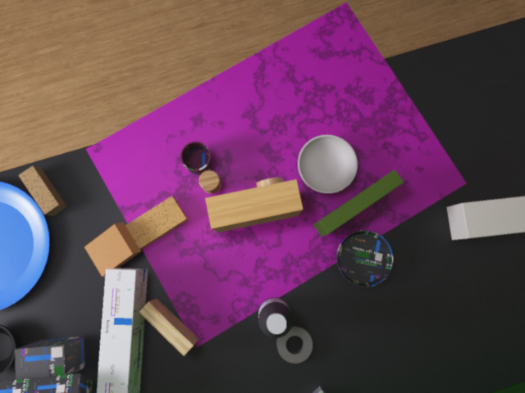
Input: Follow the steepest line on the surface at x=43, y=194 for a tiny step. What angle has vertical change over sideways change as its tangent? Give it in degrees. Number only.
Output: 0
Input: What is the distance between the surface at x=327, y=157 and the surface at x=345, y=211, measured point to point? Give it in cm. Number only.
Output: 14.4
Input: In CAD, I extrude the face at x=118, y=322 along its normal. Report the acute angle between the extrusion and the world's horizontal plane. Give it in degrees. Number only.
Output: 90
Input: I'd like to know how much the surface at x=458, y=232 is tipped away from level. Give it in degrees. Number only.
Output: 90
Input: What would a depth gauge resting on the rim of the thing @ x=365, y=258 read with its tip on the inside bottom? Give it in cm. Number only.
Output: 1.9
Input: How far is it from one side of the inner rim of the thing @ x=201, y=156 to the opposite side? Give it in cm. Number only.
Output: 4.9
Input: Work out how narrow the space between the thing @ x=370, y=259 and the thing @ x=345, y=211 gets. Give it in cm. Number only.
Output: 2.4
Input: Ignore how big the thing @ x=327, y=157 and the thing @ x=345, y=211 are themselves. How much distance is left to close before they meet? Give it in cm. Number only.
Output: 2.3
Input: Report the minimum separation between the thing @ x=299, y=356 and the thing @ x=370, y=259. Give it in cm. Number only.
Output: 11.6
